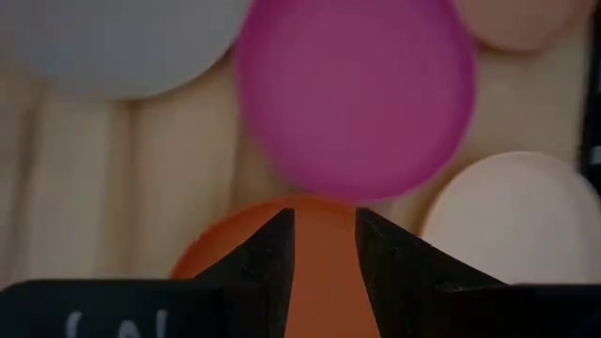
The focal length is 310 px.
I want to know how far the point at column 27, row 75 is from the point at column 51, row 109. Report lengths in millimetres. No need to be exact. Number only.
27

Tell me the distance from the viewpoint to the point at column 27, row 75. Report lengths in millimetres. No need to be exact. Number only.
211

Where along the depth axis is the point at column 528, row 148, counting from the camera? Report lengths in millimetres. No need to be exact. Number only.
301

